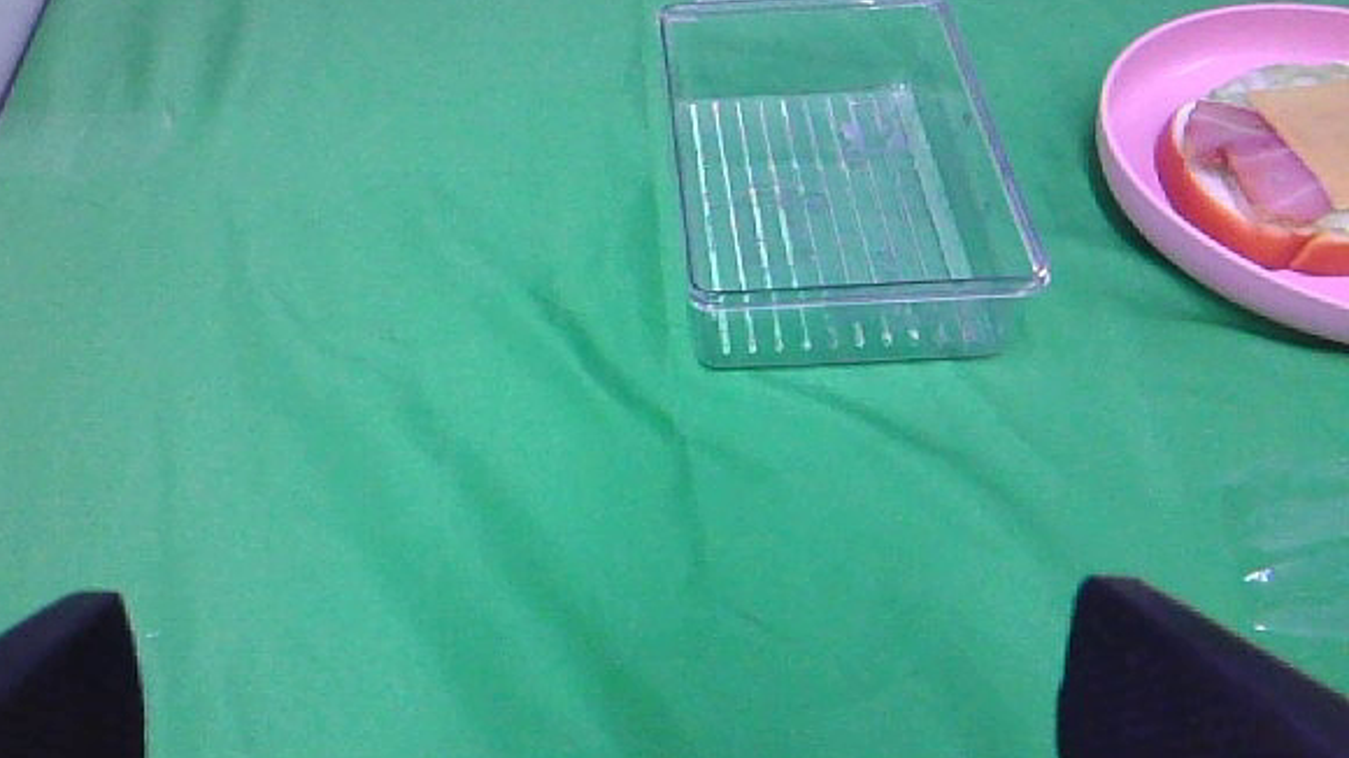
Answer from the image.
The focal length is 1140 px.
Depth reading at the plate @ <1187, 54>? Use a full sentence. The scene depth at the plate @ <1187, 54> is 55.0 centimeters.
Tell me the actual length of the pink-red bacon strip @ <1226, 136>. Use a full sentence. The longest measurement of the pink-red bacon strip @ <1226, 136> is around 7.3 centimeters.
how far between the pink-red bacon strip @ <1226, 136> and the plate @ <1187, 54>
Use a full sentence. Taking depth into account, the pink-red bacon strip @ <1226, 136> and the plate @ <1187, 54> are 7.3 centimeters apart.
